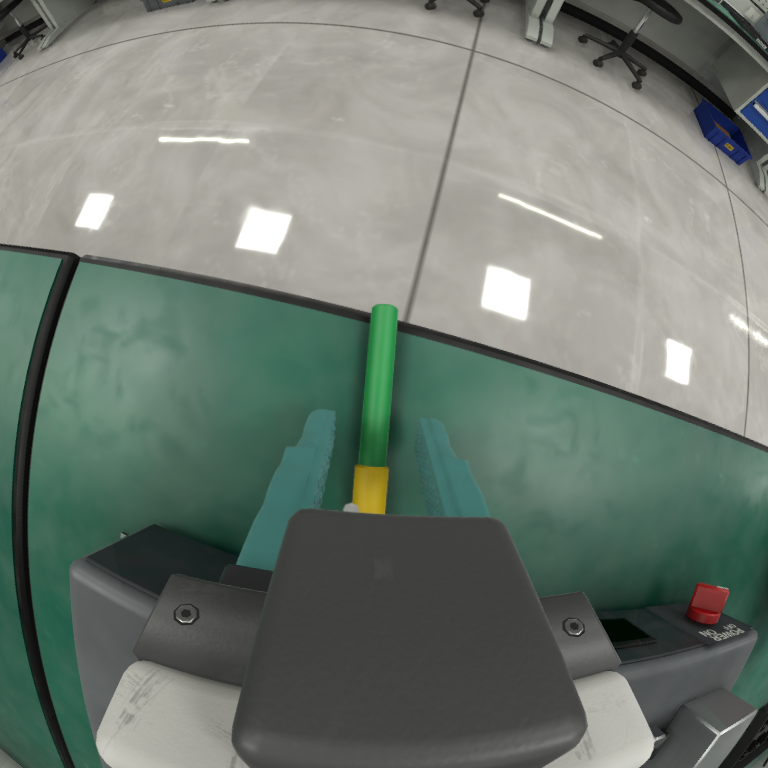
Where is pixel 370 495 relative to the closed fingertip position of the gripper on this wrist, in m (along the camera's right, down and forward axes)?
(-0.003, 0.033, 0.005)

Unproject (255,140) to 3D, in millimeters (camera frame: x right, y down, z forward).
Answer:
(-449, -850, 1030)

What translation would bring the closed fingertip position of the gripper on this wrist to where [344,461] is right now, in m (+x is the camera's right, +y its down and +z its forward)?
(-0.017, 0.019, 0.021)

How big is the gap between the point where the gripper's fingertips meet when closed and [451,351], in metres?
0.064

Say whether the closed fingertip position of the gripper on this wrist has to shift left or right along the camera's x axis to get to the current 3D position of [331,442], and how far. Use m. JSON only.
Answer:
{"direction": "left", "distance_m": 0.019}

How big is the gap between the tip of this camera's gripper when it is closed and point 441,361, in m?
0.057

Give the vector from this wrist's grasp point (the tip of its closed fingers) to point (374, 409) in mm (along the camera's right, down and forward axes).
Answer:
(-1, -9, 11)

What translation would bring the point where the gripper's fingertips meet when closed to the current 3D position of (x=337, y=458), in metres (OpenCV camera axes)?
(-0.020, 0.018, 0.021)

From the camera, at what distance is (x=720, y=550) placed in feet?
0.652

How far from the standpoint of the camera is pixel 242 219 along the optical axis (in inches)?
39.30

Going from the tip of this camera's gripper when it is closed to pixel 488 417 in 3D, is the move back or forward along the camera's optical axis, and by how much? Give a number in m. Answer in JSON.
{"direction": "forward", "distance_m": 0.028}

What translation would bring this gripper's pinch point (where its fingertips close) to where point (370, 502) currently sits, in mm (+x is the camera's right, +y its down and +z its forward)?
(-3, 36, 4)

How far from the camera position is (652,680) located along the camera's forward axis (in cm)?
10.7

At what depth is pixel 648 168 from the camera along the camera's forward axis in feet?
3.760

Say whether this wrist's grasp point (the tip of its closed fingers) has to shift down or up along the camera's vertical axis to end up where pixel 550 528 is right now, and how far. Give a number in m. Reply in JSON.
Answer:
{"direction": "down", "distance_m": 0.065}

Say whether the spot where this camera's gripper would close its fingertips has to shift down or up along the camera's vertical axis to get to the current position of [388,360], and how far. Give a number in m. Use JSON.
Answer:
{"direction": "up", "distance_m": 0.033}

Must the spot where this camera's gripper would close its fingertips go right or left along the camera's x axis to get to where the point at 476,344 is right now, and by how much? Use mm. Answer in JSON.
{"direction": "right", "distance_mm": 57}

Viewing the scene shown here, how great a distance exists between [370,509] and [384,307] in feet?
0.331
